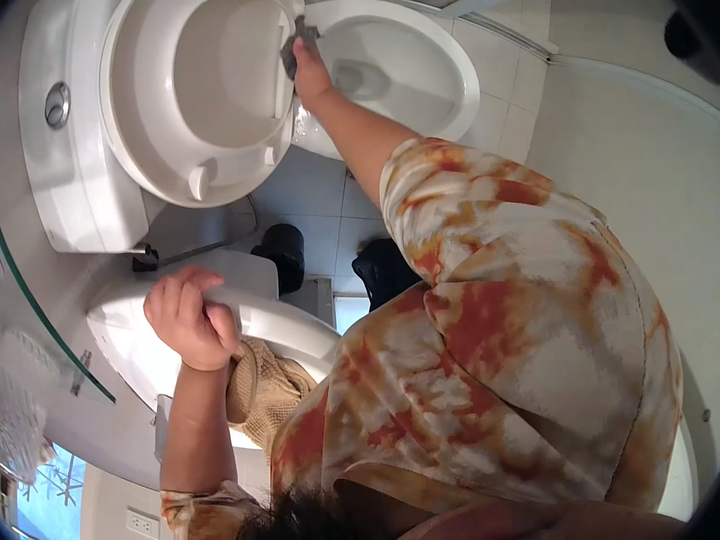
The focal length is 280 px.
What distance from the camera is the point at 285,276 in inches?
34.78

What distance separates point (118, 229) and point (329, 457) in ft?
0.895

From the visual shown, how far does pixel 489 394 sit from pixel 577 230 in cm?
9.5

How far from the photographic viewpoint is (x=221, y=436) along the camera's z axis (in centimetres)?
24.4

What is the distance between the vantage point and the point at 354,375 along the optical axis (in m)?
0.210

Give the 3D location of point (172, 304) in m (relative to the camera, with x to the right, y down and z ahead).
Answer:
(-0.178, 0.033, 0.219)

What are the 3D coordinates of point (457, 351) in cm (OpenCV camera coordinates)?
(5.4, 4.5, 14.1)

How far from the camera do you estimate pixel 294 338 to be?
29.2cm

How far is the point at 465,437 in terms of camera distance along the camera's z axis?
0.110 m

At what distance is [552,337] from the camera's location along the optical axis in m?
0.097

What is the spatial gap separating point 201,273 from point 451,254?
0.747ft

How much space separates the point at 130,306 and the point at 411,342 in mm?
317

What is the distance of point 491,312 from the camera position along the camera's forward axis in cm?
12.9

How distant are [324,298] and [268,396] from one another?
63.9 centimetres

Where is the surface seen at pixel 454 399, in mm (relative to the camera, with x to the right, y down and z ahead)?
(51, 68, 130)

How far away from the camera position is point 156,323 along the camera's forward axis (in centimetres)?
22.8

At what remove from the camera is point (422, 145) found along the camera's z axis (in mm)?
257
